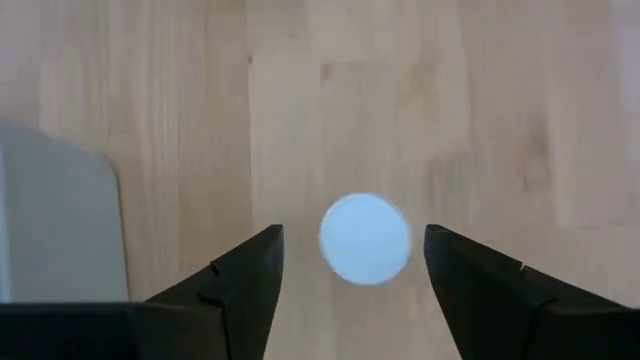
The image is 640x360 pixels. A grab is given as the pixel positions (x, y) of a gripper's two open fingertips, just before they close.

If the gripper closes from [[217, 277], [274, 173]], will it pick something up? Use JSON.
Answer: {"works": false, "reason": "misses"}

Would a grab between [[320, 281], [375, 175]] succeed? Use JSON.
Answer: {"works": true}

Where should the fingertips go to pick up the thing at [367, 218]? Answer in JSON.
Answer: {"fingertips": [[314, 272], [401, 193]]}

